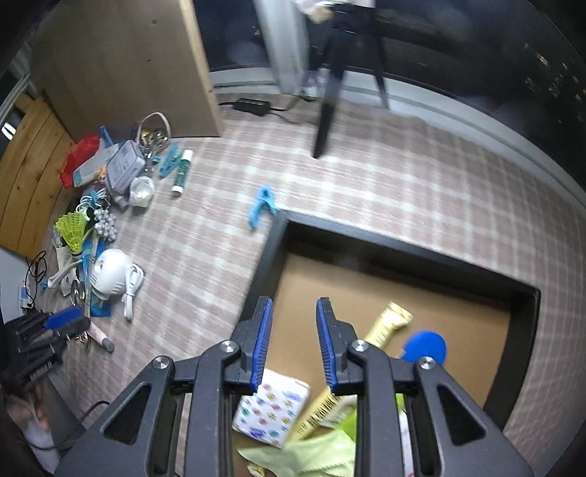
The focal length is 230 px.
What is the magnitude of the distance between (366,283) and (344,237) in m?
0.062

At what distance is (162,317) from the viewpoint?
252 millimetres

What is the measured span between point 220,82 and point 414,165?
1.301 feet

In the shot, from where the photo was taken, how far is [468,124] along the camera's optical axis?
0.270 m

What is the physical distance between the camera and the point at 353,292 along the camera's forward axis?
23.2 cm

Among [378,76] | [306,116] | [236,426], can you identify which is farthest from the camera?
[306,116]

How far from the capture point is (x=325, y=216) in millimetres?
261

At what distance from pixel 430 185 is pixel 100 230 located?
1.619ft

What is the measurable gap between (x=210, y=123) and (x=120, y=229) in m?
0.232

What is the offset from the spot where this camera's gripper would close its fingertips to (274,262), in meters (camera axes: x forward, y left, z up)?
(0.080, 0.020, 0.021)

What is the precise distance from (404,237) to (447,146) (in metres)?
0.186

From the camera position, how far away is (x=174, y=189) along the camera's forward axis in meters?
0.284

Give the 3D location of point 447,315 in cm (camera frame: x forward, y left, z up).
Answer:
(20.8, -17.6, -8.0)

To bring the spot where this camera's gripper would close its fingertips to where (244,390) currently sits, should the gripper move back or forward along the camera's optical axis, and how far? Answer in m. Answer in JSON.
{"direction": "back", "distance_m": 0.063}

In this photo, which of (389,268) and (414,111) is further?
(414,111)

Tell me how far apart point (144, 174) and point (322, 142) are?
28.7cm

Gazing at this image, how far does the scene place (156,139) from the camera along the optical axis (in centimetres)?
30.8

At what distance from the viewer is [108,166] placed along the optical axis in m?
0.282

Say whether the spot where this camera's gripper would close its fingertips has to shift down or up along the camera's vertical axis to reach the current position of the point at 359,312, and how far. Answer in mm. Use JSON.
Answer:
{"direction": "down", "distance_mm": 33}

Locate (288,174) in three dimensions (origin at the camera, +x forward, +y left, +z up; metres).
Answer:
(0.283, 0.007, 0.092)

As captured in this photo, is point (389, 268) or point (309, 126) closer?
point (389, 268)

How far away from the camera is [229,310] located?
245mm

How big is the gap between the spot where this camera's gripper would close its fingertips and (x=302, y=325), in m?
0.110

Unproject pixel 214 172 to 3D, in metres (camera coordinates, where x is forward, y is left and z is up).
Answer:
(0.301, 0.115, 0.107)

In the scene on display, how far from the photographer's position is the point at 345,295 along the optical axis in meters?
0.232

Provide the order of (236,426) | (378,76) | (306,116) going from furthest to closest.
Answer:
(306,116) > (378,76) > (236,426)

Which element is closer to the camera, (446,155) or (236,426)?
(236,426)
